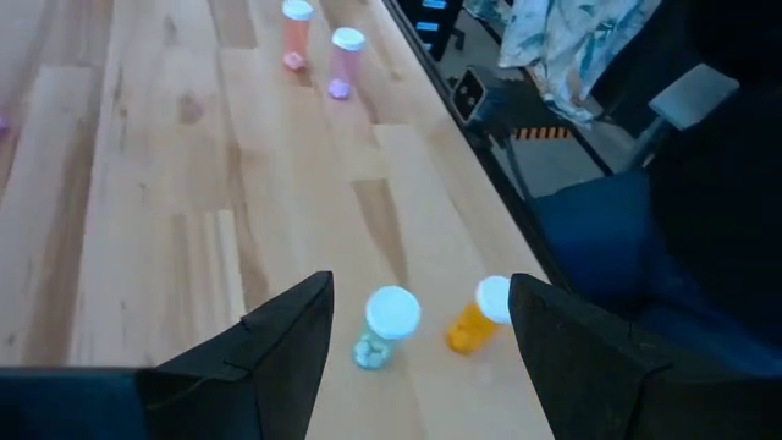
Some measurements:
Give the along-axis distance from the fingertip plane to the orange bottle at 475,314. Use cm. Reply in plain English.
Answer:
That'd be 10.3 centimetres.
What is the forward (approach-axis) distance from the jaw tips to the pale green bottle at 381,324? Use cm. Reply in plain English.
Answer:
Looks like 7.0 centimetres.
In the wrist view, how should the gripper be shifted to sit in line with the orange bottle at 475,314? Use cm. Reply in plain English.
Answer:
Move 3.8 centimetres to the right and 7.4 centimetres down.
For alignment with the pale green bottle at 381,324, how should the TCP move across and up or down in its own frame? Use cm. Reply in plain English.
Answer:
To line the gripper up with the pale green bottle at 381,324 in its own frame, it should move 1.6 centimetres to the left and 5.8 centimetres down.
